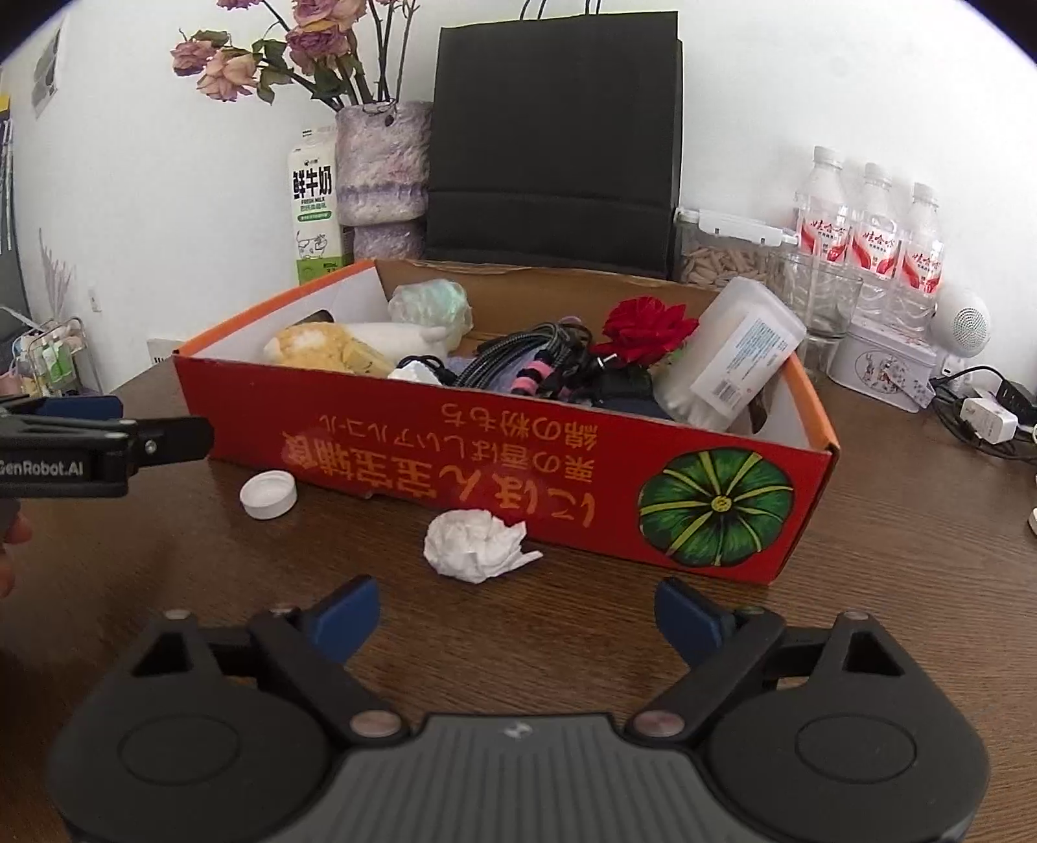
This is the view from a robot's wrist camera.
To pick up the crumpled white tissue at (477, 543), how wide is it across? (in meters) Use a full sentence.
The real width of the crumpled white tissue at (477, 543) is roughly 0.028 m.
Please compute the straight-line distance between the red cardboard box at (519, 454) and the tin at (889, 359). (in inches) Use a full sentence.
A straight line from the red cardboard box at (519, 454) to the tin at (889, 359) would be 15.0 in long.
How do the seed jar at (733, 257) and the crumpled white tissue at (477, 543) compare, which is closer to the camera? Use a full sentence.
Looking at the seed jar at (733, 257) and the crumpled white tissue at (477, 543), the camera sits closer to the crumpled white tissue.
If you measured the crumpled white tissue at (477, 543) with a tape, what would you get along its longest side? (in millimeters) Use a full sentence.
End to end, the crumpled white tissue at (477, 543) spans about 43 mm.
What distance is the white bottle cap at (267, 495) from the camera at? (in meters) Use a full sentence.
Seen from the camera, the white bottle cap at (267, 495) lies at a depth of 0.216 m.
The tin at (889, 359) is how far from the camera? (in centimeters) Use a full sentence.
Measured from the camera, the tin at (889, 359) is 33.6 cm away.
